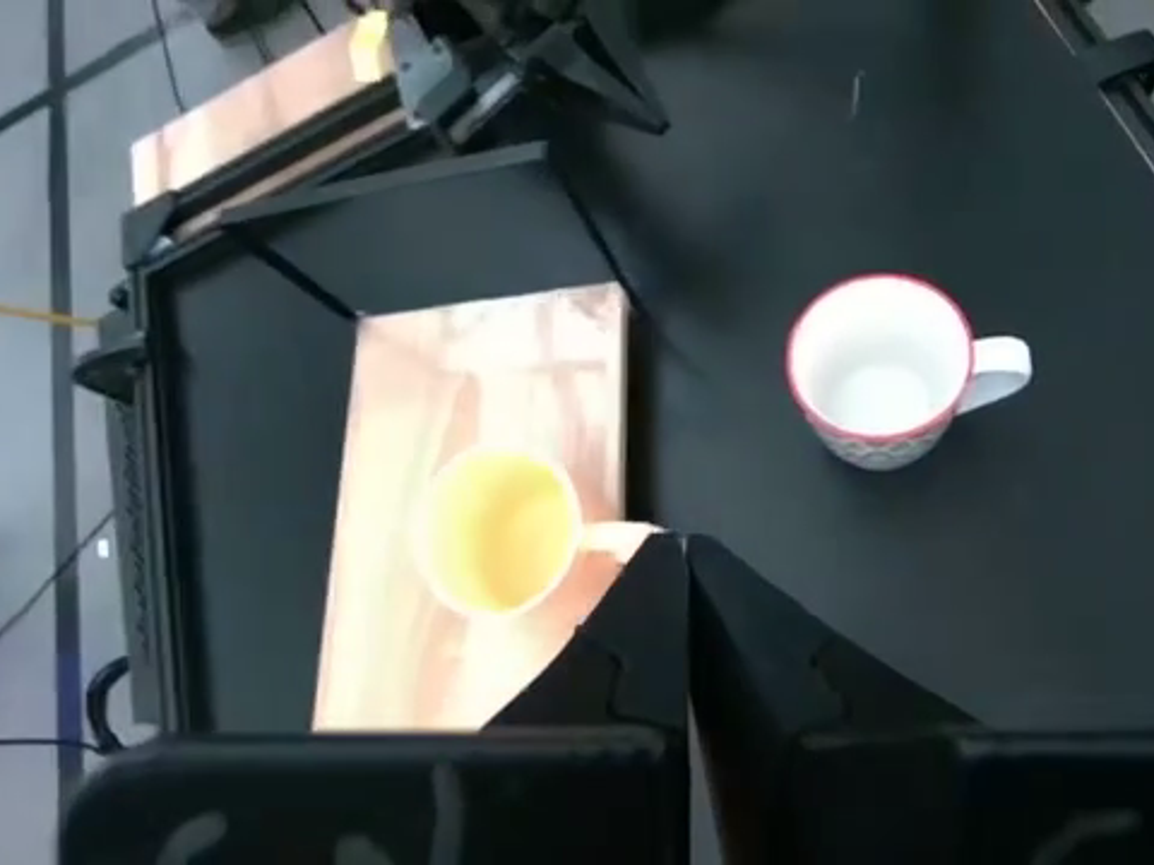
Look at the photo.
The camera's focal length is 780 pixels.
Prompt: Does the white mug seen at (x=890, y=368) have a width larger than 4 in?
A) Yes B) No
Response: B) No

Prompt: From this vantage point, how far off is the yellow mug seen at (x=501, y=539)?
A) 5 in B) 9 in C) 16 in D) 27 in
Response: C) 16 in

